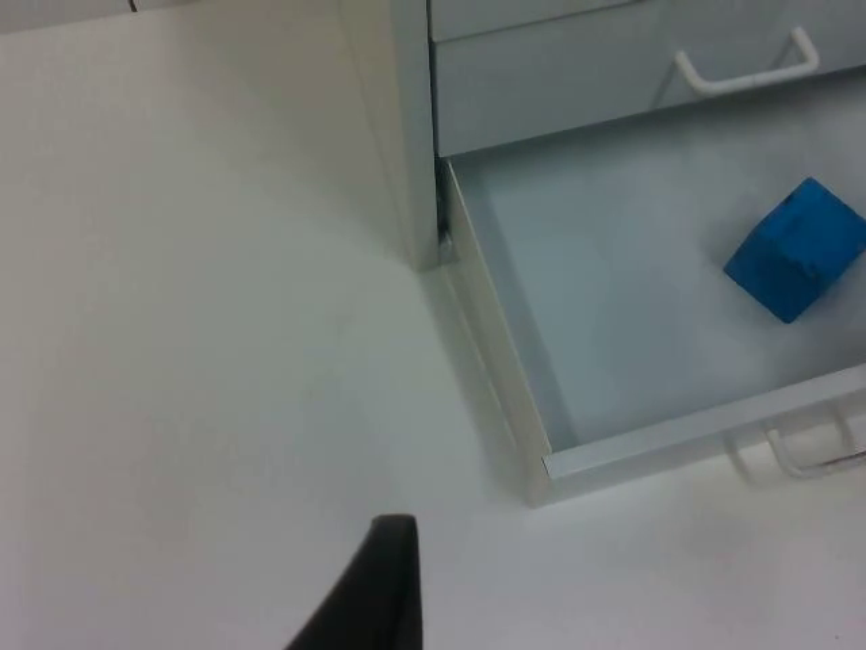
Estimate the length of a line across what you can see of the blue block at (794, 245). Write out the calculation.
Real span ≈ 4.7 cm
Opposite edges: (764, 219), (833, 280)
Span in pixels = sqrt((833 - 764)^2 + (280 - 219)^2) = 92 px
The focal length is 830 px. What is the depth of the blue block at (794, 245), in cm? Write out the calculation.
Depth = focal length * real span / span in pixels = 830 * 4.7 / 92 = 42.4 cm
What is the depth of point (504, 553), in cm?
43.2
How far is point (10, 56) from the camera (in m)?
0.613
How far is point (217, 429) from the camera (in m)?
0.468
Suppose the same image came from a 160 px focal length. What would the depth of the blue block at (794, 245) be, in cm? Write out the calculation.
Depth = focal length * real span / span in pixels = 160 * 4.7 / 92 = 8.2 cm
